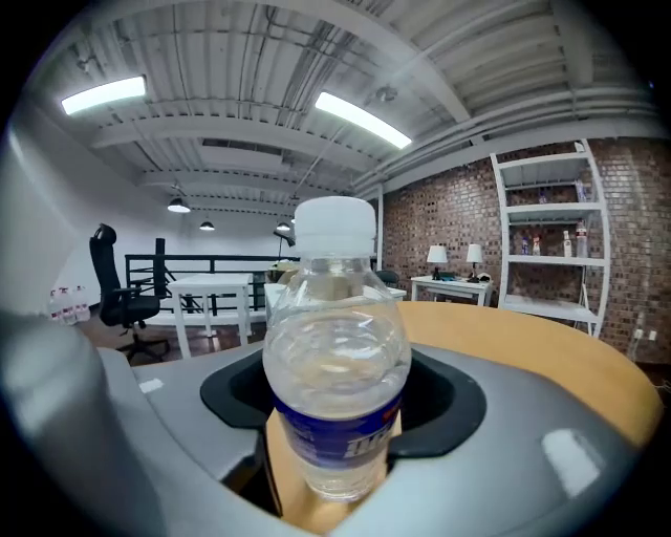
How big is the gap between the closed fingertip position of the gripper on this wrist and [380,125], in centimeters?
201.1

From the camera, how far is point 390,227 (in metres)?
3.029

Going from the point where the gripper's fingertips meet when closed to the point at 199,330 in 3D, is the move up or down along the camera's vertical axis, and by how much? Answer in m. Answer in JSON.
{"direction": "down", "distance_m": 0.834}

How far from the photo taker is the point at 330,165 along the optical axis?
3096 mm

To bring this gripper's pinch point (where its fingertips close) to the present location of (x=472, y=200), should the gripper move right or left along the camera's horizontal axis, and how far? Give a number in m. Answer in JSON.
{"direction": "right", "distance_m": 1.872}

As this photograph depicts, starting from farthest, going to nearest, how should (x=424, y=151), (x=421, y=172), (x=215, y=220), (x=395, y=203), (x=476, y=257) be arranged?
(x=215, y=220)
(x=395, y=203)
(x=421, y=172)
(x=424, y=151)
(x=476, y=257)

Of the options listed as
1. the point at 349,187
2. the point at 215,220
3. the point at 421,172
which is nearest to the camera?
the point at 421,172

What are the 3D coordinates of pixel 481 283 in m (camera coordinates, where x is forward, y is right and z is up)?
(1.211, 1.402, -0.191)

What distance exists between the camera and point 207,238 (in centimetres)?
451.4

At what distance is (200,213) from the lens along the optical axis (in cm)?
430.7

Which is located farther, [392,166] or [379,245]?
[379,245]

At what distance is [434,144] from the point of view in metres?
1.733

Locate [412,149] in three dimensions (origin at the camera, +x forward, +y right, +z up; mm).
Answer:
(1912, 1118, 1705)

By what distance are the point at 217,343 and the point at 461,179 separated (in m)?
3.828

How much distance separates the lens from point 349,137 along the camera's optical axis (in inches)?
89.17

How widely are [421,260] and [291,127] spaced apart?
9.941 feet

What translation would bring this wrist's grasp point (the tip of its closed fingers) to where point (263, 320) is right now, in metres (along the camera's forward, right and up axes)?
(2.128, -1.131, -0.819)

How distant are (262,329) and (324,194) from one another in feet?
12.907

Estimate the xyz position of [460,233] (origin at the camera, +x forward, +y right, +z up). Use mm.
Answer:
(1883, 1749, 435)

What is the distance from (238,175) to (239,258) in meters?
2.680

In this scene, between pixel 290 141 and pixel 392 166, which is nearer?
pixel 290 141

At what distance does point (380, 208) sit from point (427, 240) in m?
1.217

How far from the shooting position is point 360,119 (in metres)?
1.268

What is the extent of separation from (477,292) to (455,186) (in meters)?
1.669

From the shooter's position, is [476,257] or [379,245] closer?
[476,257]

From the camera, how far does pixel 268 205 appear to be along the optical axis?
5.188 metres

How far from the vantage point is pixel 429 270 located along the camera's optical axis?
7.589 ft
